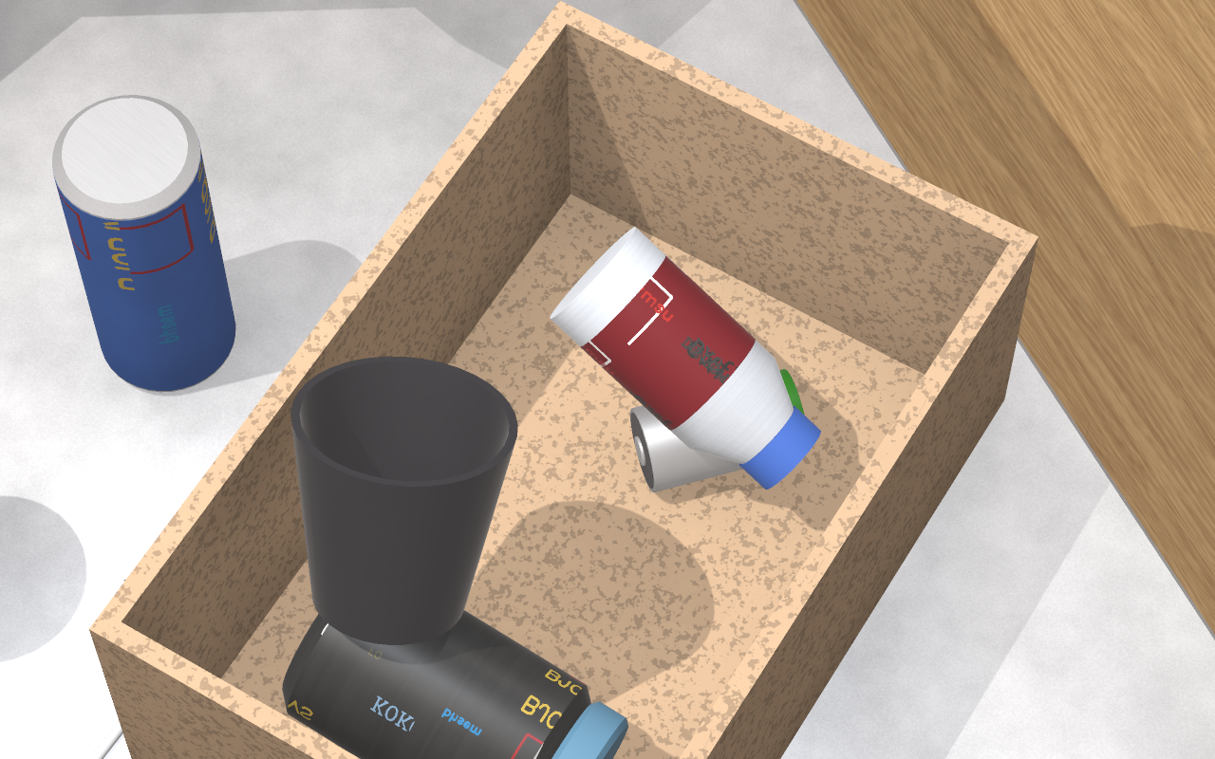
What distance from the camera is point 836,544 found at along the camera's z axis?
44.25 inches

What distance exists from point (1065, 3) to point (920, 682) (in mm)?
1112

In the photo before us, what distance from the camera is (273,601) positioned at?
124.1 cm

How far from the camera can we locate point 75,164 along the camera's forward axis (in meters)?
1.183

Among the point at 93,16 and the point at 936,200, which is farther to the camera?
the point at 93,16

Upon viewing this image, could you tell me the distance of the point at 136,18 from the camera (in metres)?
1.378

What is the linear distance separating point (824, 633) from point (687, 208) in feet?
0.654

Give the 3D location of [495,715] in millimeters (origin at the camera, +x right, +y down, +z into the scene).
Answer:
(-38, 116, 1145)

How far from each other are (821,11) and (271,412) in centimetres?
116.8

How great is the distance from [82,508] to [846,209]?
31.2 cm

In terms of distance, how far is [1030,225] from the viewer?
2.174 meters

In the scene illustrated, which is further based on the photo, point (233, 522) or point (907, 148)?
point (907, 148)

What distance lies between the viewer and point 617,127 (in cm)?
126.9

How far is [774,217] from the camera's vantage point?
1.258 metres

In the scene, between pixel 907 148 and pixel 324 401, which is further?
pixel 907 148

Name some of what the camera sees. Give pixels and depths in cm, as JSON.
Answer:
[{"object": "bottle", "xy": [685, 360], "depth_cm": 119.8}, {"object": "can", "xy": [145, 241], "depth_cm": 119.1}]

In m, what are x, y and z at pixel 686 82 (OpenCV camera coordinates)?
(0.029, -0.109, 1.217)

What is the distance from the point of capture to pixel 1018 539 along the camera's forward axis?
1.259m
